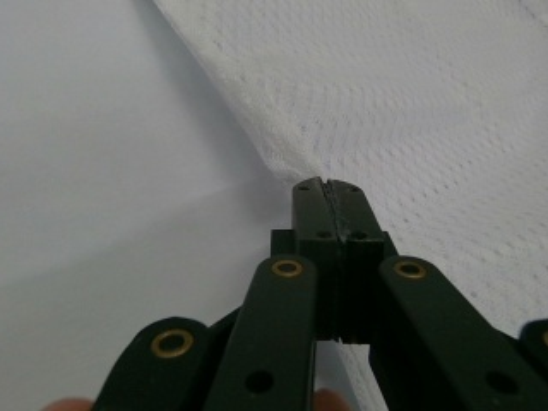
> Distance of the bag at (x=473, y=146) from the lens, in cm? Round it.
18 cm.
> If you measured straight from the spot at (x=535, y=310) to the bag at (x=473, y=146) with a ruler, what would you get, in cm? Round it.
8 cm.
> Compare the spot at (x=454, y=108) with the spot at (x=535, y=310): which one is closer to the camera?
The spot at (x=535, y=310).
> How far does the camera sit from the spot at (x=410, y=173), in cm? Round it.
16 cm.
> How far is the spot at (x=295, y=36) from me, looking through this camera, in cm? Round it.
18 cm.
